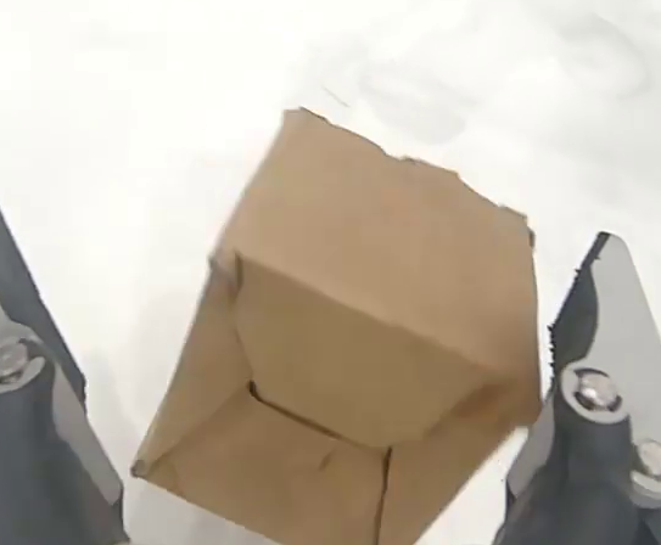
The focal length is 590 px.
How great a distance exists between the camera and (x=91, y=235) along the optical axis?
21.7 cm

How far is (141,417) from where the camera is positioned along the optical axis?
0.193m

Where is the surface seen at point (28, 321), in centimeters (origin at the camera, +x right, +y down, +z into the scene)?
(-4.6, 0.8, 8.7)

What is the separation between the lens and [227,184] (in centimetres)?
24.4

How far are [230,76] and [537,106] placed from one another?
0.170 metres

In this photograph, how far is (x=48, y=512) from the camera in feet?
0.219

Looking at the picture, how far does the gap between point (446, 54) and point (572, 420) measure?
27.9cm

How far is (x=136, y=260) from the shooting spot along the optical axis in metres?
0.218

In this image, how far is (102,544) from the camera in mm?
67

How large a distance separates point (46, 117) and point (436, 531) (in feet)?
0.717

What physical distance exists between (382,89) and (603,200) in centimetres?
12.7

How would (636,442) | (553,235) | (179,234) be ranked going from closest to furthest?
(636,442), (179,234), (553,235)

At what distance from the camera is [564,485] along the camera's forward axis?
7.5 centimetres

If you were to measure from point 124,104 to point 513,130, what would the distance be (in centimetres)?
19.6

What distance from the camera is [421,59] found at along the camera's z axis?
1.025ft

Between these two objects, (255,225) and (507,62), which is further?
(507,62)

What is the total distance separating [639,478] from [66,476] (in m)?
0.074

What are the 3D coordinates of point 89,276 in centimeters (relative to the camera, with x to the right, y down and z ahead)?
(-8.8, 0.2, 21.0)

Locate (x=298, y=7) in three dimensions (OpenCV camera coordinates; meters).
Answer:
(-0.017, -0.144, 0.304)

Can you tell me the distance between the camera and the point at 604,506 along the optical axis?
0.074 metres

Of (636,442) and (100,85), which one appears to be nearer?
(636,442)

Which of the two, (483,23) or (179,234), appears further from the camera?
(483,23)

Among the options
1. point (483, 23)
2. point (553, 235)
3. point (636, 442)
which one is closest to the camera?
point (636, 442)
